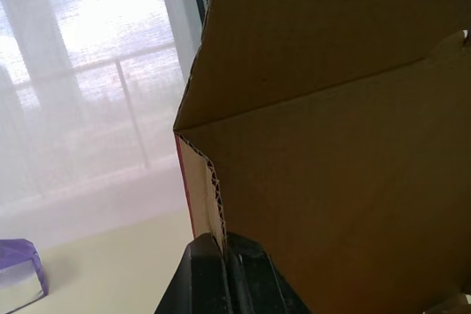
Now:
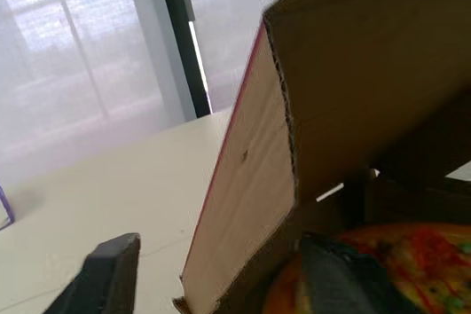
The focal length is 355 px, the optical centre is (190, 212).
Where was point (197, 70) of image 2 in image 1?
hidden
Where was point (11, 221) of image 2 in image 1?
[45, 293]
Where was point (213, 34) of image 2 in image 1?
hidden
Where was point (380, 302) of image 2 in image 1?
on the gripper
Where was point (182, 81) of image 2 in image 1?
hidden
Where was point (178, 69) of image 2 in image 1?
hidden
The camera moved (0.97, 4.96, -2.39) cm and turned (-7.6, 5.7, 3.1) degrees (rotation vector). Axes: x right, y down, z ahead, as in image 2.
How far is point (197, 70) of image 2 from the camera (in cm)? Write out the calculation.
In image 1: hidden, so can't triangulate
Depth: about 89.2 cm
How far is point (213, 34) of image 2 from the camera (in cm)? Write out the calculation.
In image 1: hidden, so can't triangulate
Depth: about 90.6 cm
